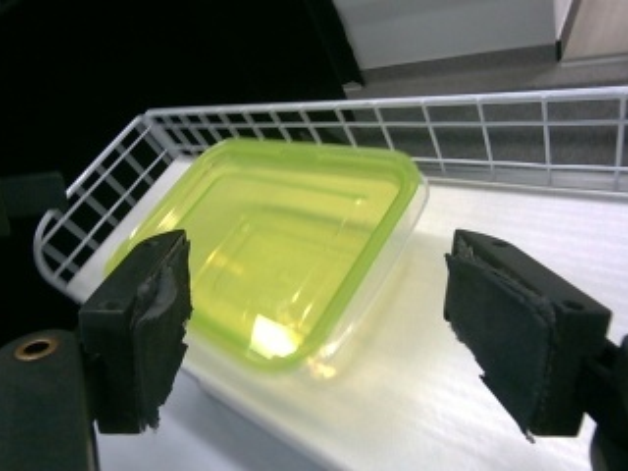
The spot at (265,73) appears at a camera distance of 144 centimetres.
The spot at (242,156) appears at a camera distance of 25 centimetres.
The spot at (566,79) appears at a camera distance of 132 centimetres.
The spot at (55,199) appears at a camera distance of 25 centimetres.
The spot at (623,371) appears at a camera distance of 6 centimetres.
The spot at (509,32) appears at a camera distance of 140 centimetres.
